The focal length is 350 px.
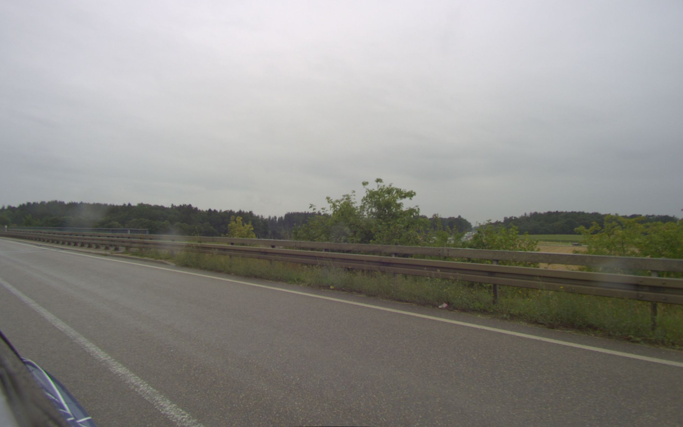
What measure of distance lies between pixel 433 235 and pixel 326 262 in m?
4.34

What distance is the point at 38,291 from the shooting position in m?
7.75

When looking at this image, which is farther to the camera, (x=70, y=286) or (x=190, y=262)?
(x=190, y=262)

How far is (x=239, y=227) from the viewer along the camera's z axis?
20.2m

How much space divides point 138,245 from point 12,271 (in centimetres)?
443

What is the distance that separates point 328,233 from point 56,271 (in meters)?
8.47

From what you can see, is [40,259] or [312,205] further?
[40,259]

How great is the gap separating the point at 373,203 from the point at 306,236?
2798 millimetres

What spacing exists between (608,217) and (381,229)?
5.78 meters

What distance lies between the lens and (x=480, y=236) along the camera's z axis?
9087 mm

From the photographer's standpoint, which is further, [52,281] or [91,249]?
[91,249]

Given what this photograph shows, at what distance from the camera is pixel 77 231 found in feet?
79.4

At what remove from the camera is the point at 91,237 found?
65.4 ft

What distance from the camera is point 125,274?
1000cm

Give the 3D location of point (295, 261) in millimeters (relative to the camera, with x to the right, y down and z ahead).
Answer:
(-1019, 1189, 8771)

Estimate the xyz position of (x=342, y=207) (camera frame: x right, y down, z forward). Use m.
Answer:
(0.23, -0.15, 12.94)

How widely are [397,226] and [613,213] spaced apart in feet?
19.1

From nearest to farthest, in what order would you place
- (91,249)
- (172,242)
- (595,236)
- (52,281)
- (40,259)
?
(595,236) < (52,281) < (172,242) < (40,259) < (91,249)

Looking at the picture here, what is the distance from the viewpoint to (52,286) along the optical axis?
829cm

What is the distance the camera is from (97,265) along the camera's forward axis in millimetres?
12608

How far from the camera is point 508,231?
28.4 ft

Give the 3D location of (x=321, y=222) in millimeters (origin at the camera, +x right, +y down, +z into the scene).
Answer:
(-533, 351, 12653)

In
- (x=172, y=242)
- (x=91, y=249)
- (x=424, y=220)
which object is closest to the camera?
(x=424, y=220)
